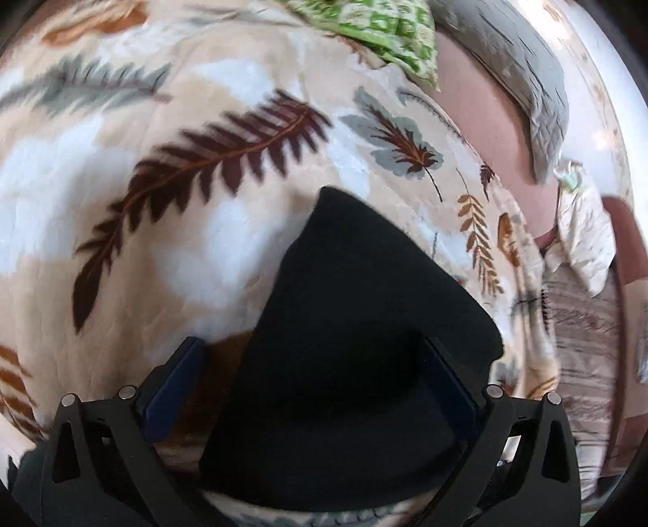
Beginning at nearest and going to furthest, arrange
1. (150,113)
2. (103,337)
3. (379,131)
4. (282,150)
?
(103,337)
(150,113)
(282,150)
(379,131)

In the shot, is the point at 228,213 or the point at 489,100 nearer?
the point at 228,213

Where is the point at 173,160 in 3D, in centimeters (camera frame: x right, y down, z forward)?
(-7.2, -5.5, 10.8)

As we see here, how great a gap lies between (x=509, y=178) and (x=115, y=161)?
2.364 feet

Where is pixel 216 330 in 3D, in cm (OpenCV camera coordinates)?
(-4.5, 3.1, 10.9)

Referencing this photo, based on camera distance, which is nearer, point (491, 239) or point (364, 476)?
point (364, 476)

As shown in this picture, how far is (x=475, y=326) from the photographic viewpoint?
15.5cm

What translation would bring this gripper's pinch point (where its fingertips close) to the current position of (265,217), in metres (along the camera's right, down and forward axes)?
(-0.025, -0.062, 0.007)

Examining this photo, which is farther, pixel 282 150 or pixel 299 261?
pixel 282 150

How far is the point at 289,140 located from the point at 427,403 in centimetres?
19.3

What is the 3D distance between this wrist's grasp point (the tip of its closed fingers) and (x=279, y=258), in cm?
4.2

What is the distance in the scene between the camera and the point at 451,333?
14.5 centimetres

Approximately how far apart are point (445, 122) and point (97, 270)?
51.3 centimetres

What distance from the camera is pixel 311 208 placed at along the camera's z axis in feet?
0.507

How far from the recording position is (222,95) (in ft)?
0.402

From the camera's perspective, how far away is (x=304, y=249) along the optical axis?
133mm

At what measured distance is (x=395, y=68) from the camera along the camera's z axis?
29.2cm

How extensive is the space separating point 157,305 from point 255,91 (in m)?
0.150

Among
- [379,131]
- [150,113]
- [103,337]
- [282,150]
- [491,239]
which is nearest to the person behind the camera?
[103,337]

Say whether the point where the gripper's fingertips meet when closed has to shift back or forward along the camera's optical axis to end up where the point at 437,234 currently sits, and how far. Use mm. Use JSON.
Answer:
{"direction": "forward", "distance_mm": 96}

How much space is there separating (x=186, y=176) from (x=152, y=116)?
0.159 feet

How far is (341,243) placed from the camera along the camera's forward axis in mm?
137

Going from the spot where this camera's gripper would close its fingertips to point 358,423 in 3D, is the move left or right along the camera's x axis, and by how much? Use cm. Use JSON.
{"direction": "right", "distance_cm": 2.5}

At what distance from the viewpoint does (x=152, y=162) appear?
0.333 feet

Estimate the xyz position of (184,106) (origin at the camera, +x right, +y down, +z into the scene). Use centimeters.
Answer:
(-7.4, -9.3, 11.1)

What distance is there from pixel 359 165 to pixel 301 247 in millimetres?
100

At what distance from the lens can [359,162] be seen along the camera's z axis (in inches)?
7.47
